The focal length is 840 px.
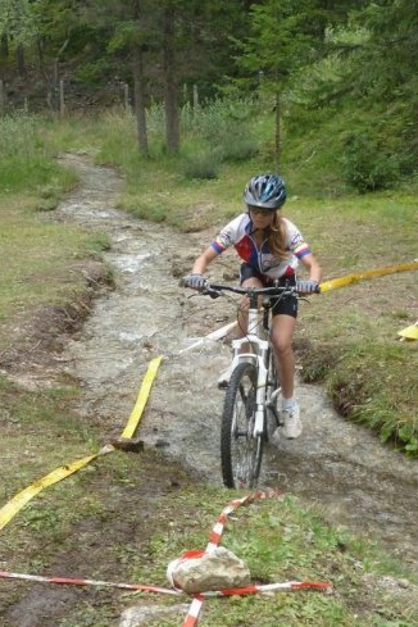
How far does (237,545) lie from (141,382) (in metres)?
3.73

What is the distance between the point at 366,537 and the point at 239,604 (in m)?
1.73

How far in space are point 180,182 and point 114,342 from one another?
33.9 feet

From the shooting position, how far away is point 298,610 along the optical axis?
11.4 feet

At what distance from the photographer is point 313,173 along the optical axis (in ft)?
57.6

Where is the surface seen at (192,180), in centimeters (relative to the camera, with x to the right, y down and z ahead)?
(-35, -295, 1861)

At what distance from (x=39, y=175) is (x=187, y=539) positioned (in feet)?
51.0

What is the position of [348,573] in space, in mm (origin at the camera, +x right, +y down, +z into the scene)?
(643, 1202, 3946)

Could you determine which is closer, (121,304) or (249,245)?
(249,245)

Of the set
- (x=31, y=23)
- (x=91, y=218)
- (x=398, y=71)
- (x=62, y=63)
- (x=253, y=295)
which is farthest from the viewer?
(x=62, y=63)

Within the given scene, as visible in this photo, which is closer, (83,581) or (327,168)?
(83,581)

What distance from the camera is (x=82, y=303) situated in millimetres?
9757

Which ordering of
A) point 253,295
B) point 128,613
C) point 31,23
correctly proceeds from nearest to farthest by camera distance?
point 128,613 < point 253,295 < point 31,23

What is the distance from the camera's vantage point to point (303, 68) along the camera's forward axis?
1573cm

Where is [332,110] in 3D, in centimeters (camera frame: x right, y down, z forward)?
(237, -388, 1610)

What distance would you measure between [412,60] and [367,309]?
5037 mm

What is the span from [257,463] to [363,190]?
11001 millimetres

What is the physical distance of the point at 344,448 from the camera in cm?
638

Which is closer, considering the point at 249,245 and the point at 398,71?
the point at 249,245

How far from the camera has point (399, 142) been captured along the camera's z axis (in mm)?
17228

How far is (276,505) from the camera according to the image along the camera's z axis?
462cm

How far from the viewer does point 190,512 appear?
14.9ft

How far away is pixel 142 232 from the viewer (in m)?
14.2
